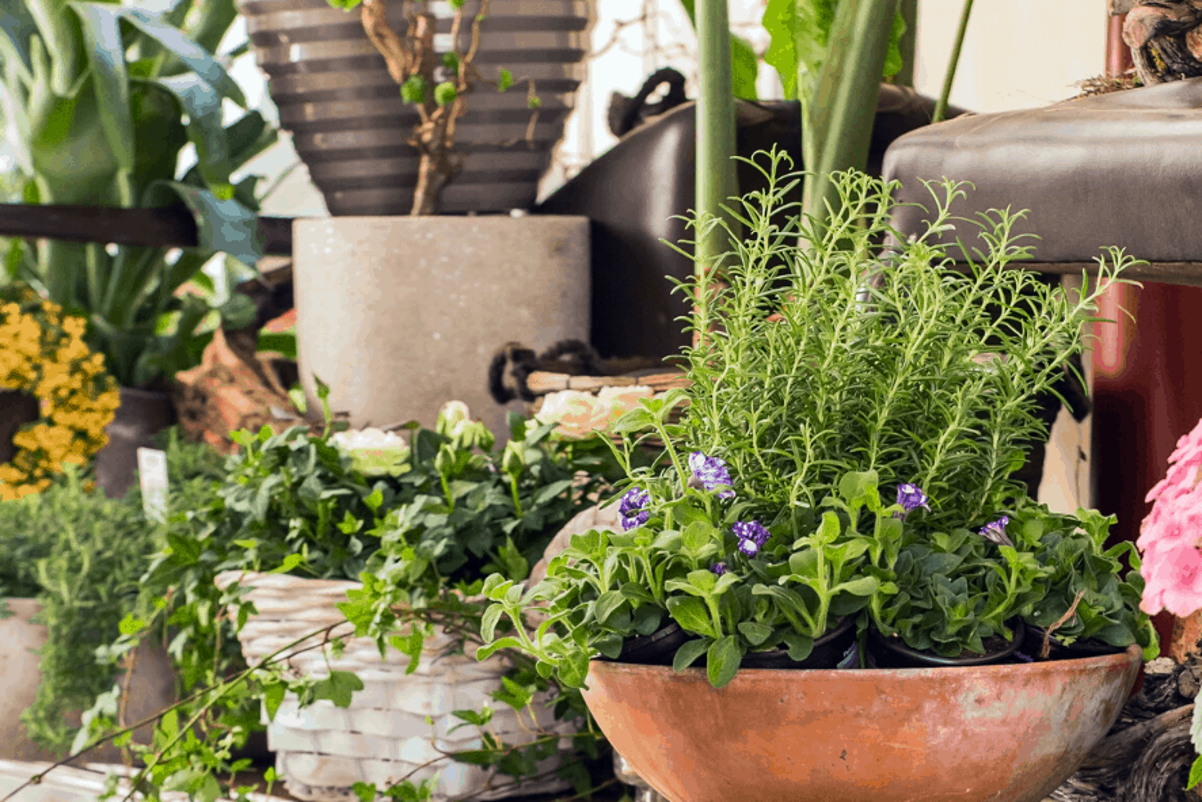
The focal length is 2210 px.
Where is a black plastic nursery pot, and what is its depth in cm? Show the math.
Location: (916, 658)
Edges: (866, 656), (1022, 643)
Span in pixels = sqrt((1022 - 866)^2 + (656 - 643)^2) = 157 px
Actual span ≈ 9.5 cm
Depth = focal length * actual span / span in pixels = 2210 * 9.5 / 157 = 133.7 cm
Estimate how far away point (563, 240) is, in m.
2.333
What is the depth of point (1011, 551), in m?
1.329
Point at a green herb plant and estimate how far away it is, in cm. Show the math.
Location: (839, 452)
Edges: (486, 653), (1121, 262)
Span in pixels = sqrt((1121 - 486)^2 + (653 - 262)^2) = 746 px
Actual span ≈ 46.5 cm
Depth = focal length * actual span / span in pixels = 2210 * 46.5 / 746 = 137.8 cm
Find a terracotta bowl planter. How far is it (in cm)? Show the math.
Location: (862, 757)
Edges: (630, 761), (1090, 749)
Span in pixels = sqrt((1090 - 630)^2 + (761 - 749)^2) = 460 px
Actual span ≈ 27.8 cm
Depth = focal length * actual span / span in pixels = 2210 * 27.8 / 460 = 133.6 cm
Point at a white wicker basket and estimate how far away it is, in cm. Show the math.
Location: (380, 707)
Edges: (217, 585), (554, 791)
Span in pixels = sqrt((554 - 217)^2 + (791 - 585)^2) = 395 px
Actual span ≈ 31.6 cm
Depth = focal length * actual span / span in pixels = 2210 * 31.6 / 395 = 176.8 cm
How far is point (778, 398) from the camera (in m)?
1.390
